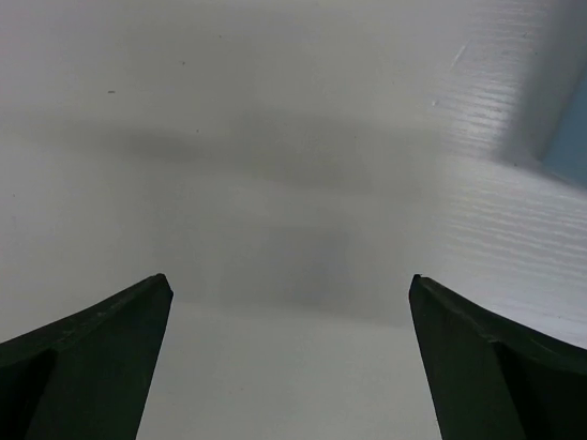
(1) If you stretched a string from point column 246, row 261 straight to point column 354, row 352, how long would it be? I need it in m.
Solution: 0.076 m.
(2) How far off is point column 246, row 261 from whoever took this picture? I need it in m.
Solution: 0.224 m.
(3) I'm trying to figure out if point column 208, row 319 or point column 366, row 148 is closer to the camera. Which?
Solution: Point column 366, row 148.
